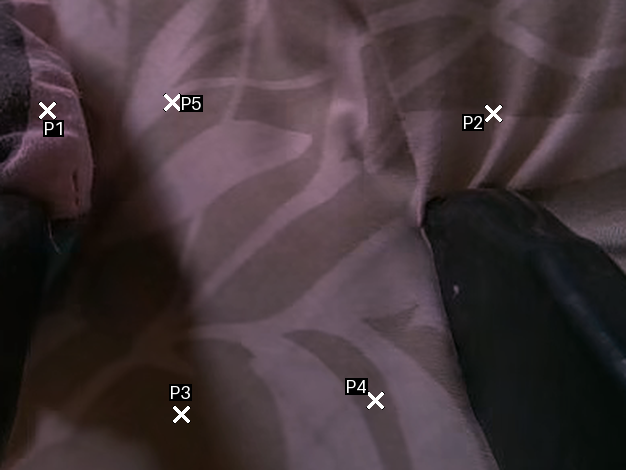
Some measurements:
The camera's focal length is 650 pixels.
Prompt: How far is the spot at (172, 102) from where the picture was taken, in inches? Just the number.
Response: 4.3

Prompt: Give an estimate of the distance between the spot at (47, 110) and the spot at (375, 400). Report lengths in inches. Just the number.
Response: 2.6

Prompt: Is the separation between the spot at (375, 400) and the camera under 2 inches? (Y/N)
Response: N

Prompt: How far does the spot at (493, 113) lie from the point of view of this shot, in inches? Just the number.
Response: 3.5

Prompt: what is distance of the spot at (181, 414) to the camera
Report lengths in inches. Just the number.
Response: 4.0

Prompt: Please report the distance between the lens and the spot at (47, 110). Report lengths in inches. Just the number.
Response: 3.7

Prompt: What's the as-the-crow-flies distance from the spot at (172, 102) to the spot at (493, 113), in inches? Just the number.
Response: 2.1

